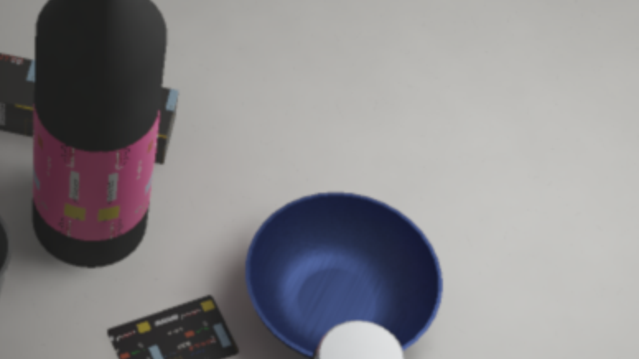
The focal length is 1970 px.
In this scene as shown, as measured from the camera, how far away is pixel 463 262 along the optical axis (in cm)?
152.1

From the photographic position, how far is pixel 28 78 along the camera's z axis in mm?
1515

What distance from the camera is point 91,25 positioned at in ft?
4.14

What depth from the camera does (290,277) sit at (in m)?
1.49

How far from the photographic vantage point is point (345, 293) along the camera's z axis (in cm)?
148.7

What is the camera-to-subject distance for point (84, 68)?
127.6 centimetres
